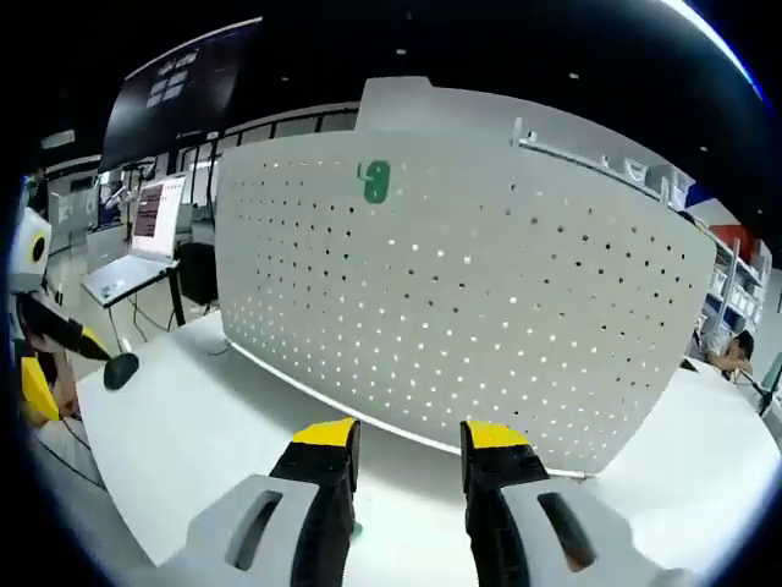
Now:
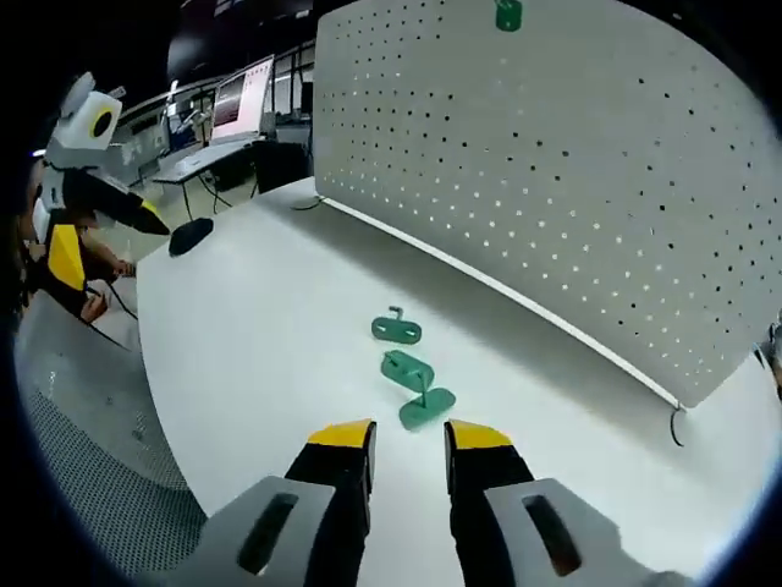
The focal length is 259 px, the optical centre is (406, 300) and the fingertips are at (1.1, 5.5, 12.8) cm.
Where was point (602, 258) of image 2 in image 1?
[508, 371]
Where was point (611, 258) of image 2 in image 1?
[516, 369]
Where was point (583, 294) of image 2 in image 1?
[493, 404]
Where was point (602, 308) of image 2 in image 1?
[514, 412]
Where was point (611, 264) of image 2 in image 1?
[517, 374]
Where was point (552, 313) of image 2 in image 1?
[448, 445]
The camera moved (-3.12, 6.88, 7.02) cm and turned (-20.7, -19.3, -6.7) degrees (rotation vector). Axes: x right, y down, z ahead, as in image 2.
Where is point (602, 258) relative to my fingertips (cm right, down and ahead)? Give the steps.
In image 1: (508, 371)
Lens distortion: too large to triangulate
Depth by eye ≈ 19.5 cm
Right of the camera ≈ 19.0 cm
Down from the camera ≈ -4.0 cm
Offset = (right, down, depth) − fingertips = (19.0, -4.0, 19.5) − (1.1, 5.5, 12.8) = (17.9, -9.5, 6.7) cm
If I closed now, would that point be between the fingertips? no
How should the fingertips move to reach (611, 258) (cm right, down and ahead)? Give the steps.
In image 1: (516, 369)
Lens distortion: too large to triangulate
Depth by eye ≈ 18.8 cm
Right of the camera ≈ 19.6 cm
Down from the camera ≈ -4.0 cm
Offset = (right, down, depth) − fingertips = (19.6, -4.0, 18.8) − (1.1, 5.5, 12.8) = (18.5, -9.5, 6.0) cm
If I closed now, would that point be between the fingertips? no
